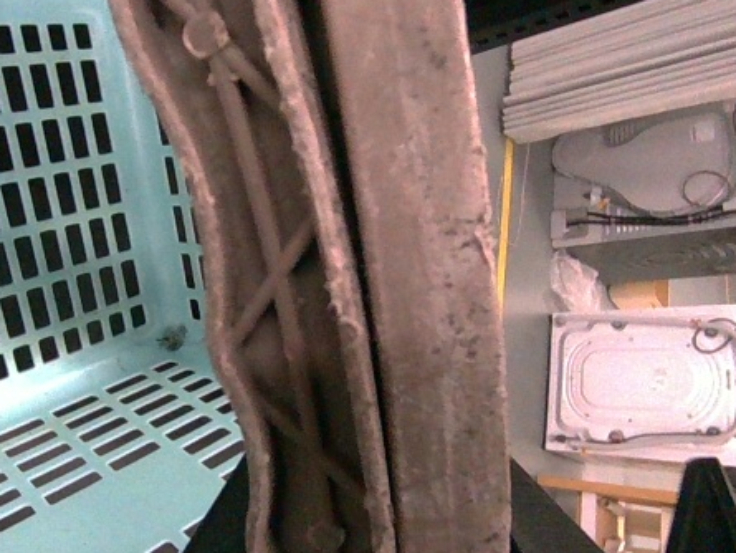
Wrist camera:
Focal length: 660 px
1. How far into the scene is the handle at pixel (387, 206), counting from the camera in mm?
About 69mm.
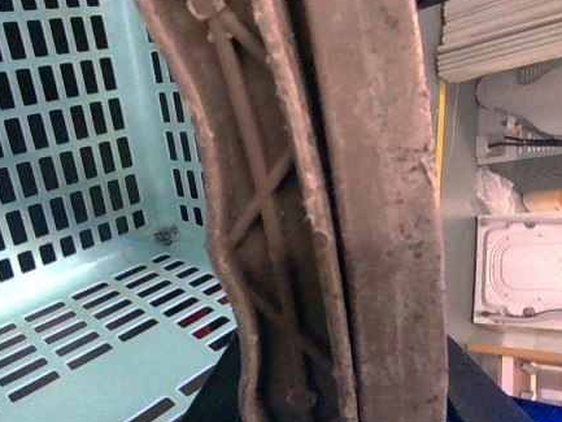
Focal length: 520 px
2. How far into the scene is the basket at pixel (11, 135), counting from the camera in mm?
About 304mm.
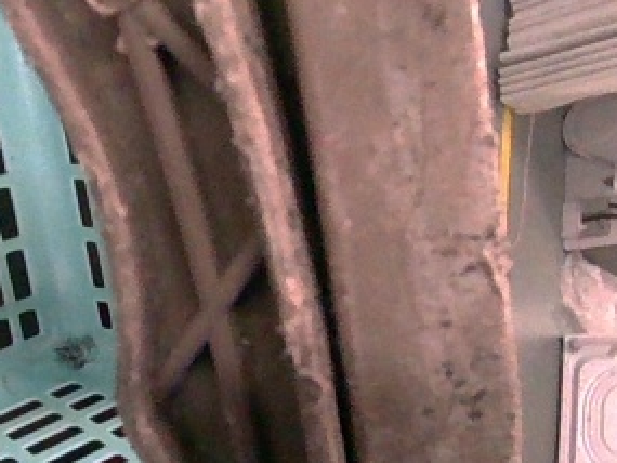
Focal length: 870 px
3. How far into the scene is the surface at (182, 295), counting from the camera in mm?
About 78mm.
